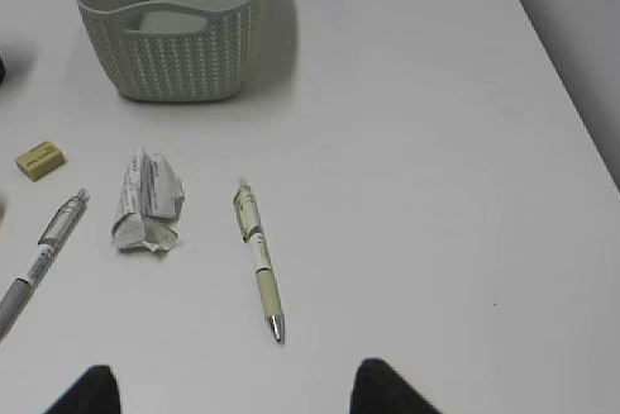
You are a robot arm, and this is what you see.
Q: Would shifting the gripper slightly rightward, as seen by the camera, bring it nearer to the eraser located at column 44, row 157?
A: no
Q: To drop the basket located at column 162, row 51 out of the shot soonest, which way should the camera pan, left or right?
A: right
